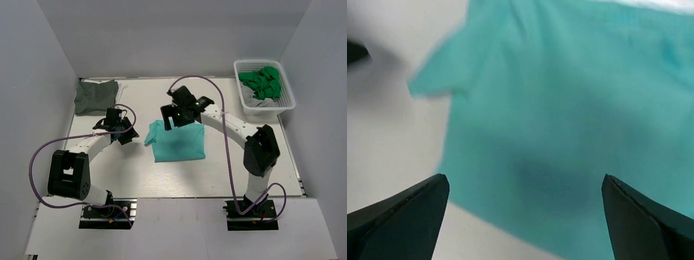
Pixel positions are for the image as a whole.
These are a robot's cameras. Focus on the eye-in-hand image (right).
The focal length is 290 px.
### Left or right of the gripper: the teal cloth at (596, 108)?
right

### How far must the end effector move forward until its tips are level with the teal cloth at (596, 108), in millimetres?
102

